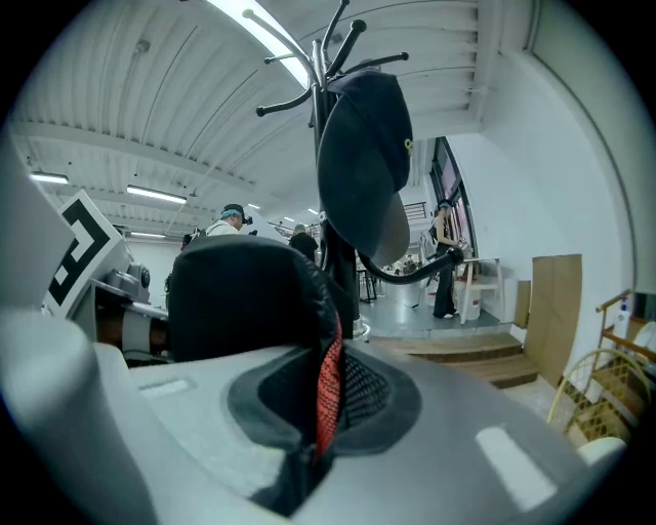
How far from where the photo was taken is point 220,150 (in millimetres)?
1678

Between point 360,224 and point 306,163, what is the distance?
108.83 inches

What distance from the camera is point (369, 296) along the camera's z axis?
3154mm

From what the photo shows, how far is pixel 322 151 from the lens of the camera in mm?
93

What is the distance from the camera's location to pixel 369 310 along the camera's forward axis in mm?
2701

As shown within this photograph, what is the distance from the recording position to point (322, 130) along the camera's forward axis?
0.154 m

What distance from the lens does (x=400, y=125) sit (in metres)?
0.095

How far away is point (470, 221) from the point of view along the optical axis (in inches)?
101.68

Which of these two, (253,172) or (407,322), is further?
(253,172)

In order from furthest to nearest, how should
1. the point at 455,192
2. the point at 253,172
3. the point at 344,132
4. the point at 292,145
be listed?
the point at 455,192 → the point at 253,172 → the point at 292,145 → the point at 344,132

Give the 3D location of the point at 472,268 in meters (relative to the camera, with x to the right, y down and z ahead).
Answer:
(1.585, 0.072, 1.354)

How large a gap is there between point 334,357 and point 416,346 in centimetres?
174.7

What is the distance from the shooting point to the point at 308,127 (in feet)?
5.304

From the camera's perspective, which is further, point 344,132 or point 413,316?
point 413,316

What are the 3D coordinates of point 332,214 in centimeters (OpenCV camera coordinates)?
(0.2, -3.2, 10.4)

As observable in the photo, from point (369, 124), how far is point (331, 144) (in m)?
0.037

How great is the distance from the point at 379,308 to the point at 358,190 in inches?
115.46
